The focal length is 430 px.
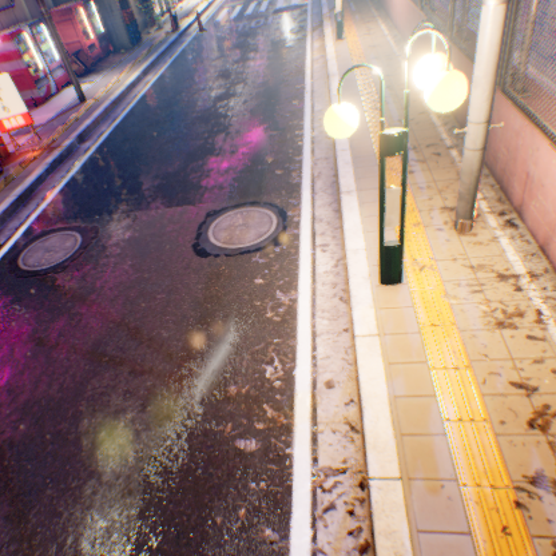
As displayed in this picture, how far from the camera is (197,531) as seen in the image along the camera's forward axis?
10.6 feet

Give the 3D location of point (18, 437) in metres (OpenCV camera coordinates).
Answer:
(-2.62, 1.61, 4.09)

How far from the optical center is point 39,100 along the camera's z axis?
13.3 m

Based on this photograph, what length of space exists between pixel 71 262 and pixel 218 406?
151 inches

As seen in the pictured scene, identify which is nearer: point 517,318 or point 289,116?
point 517,318

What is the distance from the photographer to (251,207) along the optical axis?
6.78 metres

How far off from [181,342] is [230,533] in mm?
2116

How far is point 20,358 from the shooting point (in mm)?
4948

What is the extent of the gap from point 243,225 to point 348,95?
4.62 m

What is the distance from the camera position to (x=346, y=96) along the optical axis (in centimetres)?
920

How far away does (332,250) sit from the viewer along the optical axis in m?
5.60

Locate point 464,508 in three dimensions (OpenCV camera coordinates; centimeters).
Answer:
(123, 154, 294)

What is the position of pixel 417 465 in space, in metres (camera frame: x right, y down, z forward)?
(1.00, 1.37, 3.19)

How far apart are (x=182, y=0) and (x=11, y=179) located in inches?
955

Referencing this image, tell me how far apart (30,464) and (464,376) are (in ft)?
13.1

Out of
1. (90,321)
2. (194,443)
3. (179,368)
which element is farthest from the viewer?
(90,321)

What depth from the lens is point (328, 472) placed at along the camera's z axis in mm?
3436

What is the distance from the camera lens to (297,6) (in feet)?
65.0

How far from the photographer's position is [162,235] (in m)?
6.57

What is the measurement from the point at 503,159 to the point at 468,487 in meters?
4.03

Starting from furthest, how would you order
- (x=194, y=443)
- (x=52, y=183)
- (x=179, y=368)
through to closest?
(x=52, y=183) → (x=179, y=368) → (x=194, y=443)

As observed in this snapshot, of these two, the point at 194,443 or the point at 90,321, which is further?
the point at 90,321
